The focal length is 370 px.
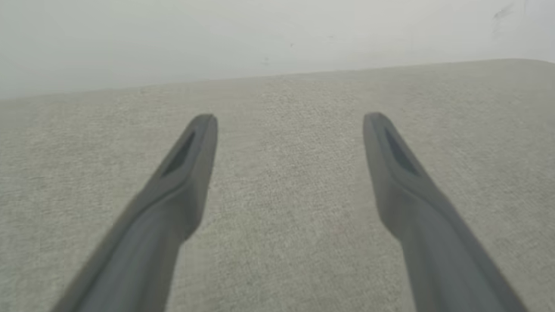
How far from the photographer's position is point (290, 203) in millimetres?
245

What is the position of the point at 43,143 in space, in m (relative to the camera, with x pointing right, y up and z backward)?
(-0.171, 0.010, -0.282)

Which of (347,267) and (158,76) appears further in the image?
(158,76)

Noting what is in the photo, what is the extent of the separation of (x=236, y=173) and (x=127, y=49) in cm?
32.1

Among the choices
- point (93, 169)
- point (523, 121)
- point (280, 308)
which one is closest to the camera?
point (280, 308)

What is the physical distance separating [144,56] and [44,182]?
29.7 centimetres

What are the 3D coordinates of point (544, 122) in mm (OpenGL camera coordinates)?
(273, 33, -358)

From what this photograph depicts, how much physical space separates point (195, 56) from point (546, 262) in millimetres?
461

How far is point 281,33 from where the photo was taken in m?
0.543

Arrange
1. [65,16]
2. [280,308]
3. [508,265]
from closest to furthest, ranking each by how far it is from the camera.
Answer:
[280,308] → [508,265] → [65,16]

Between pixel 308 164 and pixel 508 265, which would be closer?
pixel 508 265

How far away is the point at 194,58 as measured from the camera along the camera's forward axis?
0.527 m

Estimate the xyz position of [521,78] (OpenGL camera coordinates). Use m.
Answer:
(0.311, 0.097, -0.443)

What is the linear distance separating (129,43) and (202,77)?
11.0 centimetres

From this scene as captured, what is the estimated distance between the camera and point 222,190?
250 mm

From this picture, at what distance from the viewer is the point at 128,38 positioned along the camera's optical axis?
18.87 inches

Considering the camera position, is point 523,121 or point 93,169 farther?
point 523,121

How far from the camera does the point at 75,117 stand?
0.314 m

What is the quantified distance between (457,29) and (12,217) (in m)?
0.698

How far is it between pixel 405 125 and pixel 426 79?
0.408ft

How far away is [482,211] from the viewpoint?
25.1cm

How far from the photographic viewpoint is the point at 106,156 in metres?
0.271

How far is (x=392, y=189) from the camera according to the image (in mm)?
82
